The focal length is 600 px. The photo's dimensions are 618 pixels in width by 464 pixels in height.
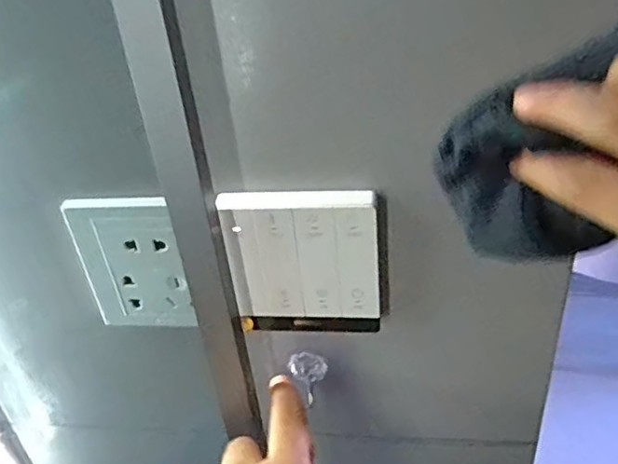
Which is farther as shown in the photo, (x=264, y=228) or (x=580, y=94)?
(x=264, y=228)

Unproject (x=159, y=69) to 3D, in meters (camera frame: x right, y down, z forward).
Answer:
(-0.061, -0.067, 0.252)

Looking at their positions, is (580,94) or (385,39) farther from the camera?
(385,39)

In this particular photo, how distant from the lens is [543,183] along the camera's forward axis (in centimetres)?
25.5

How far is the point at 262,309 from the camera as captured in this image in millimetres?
348

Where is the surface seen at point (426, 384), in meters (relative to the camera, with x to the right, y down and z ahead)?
(0.076, 0.099, 0.388)

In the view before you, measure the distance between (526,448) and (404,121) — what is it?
0.25 meters

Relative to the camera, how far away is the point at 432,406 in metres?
0.40

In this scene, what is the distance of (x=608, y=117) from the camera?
23.1 centimetres

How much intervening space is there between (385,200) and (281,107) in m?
0.07

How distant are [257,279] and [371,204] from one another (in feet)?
0.26

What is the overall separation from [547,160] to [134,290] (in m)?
0.24

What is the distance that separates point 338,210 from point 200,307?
0.09 meters

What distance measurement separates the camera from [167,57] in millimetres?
249

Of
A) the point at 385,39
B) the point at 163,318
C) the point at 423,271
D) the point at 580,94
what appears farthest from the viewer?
the point at 163,318

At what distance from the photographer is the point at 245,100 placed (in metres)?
0.31

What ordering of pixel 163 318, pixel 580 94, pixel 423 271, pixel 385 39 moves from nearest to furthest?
pixel 580 94, pixel 385 39, pixel 423 271, pixel 163 318

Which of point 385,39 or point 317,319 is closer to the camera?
point 385,39

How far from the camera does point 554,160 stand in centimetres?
25.0

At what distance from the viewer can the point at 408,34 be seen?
0.29 meters

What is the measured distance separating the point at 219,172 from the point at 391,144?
9.1cm

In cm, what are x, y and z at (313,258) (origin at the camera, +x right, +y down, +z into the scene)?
(0.3, 1.4, 32.3)

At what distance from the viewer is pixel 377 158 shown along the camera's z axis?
1.028 ft
